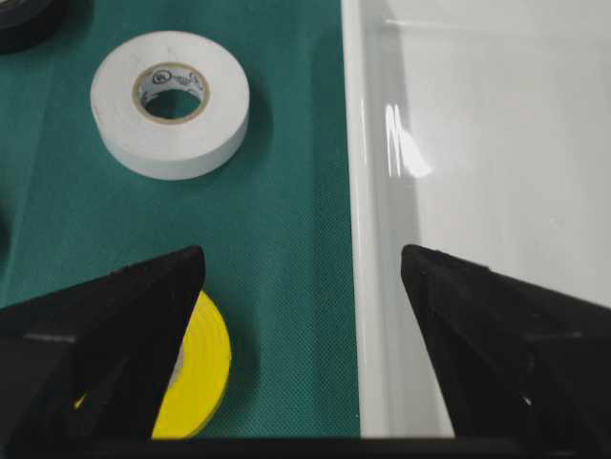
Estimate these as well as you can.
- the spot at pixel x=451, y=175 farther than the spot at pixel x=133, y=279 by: 19.5 cm
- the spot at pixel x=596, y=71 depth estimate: 35.4 cm
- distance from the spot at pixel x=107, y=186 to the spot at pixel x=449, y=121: 17.7 cm
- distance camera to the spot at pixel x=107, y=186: 29.4 cm
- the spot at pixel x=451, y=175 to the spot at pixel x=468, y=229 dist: 3.1 cm
